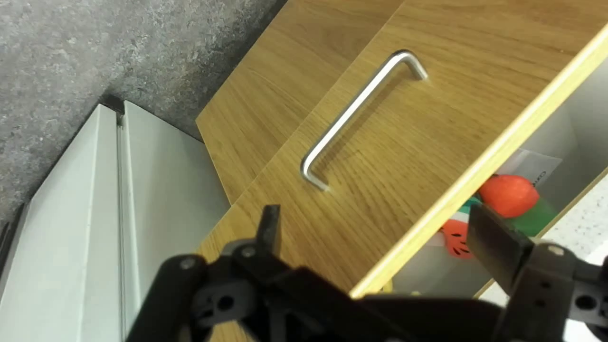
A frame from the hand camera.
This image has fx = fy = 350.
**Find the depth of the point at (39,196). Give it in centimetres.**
77.6 centimetres

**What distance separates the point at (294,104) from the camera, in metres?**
0.597 metres

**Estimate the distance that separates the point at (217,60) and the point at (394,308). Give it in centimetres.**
94.9 centimetres

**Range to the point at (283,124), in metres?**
0.593 metres

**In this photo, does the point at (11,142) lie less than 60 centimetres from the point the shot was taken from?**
no

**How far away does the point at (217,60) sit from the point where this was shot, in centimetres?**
93.9 centimetres

